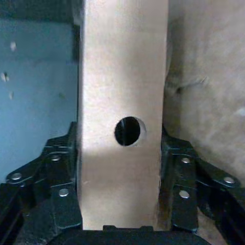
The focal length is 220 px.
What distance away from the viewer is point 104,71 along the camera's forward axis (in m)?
0.122

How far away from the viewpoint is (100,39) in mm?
120

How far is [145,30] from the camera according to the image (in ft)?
0.413

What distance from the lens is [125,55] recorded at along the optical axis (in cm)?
12.4

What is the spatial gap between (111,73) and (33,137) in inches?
7.50

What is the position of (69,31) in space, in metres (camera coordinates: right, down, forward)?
(-0.062, -0.106, 0.255)

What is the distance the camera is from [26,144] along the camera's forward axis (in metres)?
0.273

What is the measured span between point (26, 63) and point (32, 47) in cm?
2.0

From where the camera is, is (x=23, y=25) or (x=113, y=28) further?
(x=23, y=25)

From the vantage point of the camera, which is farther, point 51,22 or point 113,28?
point 51,22

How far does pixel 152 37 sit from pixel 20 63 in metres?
0.188

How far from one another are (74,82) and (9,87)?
7.8 centimetres

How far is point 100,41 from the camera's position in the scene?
12.0 centimetres

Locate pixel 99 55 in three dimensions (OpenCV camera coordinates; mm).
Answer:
(-13, -36, 120)

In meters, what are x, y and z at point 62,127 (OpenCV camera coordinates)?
(-0.078, 0.006, 0.282)

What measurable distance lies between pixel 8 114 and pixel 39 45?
0.091 metres

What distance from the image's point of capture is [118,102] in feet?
0.408

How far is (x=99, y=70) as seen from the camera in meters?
0.121

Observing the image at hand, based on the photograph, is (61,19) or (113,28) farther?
(61,19)

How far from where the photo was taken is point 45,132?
27.7 centimetres
